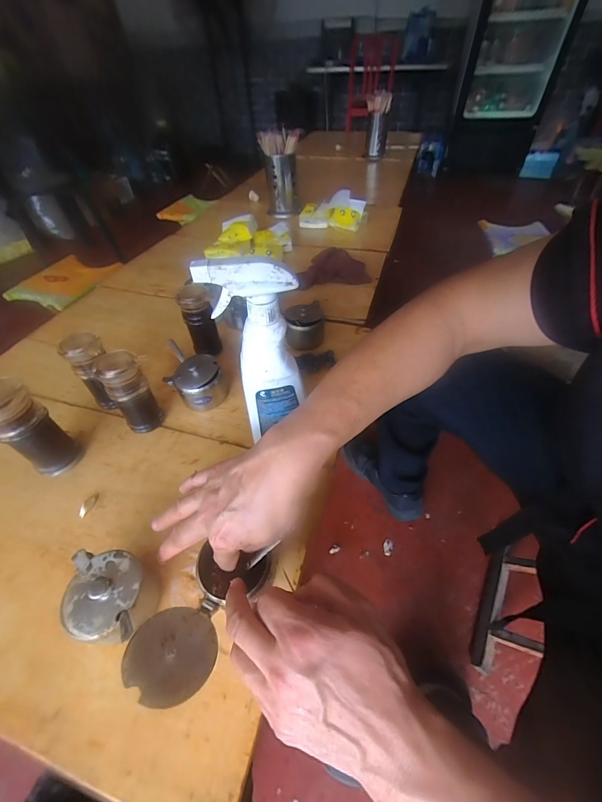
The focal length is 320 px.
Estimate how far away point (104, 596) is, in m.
0.285
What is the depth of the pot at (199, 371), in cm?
51.3
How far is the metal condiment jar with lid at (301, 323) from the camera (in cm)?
61.0
